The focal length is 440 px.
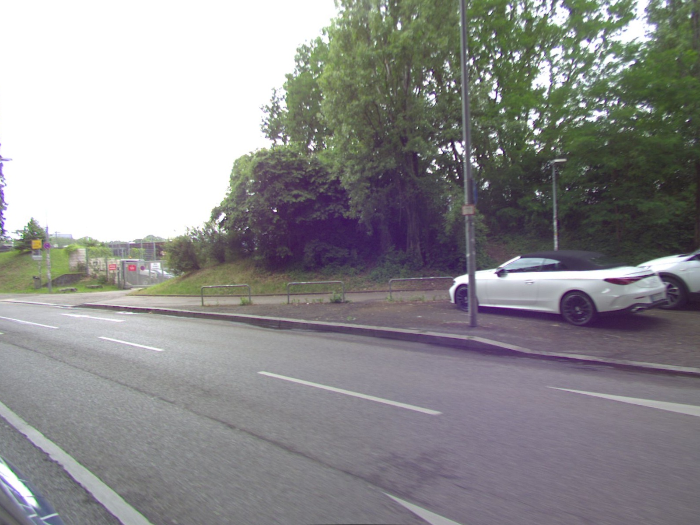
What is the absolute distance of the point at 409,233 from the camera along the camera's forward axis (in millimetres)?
18772

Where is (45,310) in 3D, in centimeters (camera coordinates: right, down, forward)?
(-1378, 210, 2010)

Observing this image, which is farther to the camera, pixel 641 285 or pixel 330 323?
pixel 330 323

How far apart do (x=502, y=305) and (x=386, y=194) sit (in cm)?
904

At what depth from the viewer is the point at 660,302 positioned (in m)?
7.96

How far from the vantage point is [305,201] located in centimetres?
1879

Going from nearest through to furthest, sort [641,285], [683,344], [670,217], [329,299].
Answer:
[683,344] → [641,285] → [329,299] → [670,217]

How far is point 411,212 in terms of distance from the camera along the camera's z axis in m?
18.6

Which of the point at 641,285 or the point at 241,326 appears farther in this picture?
the point at 241,326

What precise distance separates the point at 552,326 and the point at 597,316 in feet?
2.72

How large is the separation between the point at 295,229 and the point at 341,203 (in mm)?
3182

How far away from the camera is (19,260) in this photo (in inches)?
1618

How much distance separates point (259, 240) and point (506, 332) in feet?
50.9

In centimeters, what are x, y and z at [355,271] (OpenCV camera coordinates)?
(23, 36, 1906)

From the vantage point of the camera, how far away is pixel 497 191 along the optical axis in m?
21.3

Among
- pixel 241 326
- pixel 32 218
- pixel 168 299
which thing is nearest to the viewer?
pixel 241 326

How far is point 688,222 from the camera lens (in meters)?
18.0

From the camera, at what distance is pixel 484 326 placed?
8.86 meters

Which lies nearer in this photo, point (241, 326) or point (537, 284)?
point (537, 284)

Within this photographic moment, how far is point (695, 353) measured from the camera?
254 inches

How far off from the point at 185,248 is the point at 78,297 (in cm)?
815

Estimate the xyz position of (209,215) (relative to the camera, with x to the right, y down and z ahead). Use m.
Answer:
(-6.85, -2.23, 21.46)

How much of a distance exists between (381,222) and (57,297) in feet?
68.0
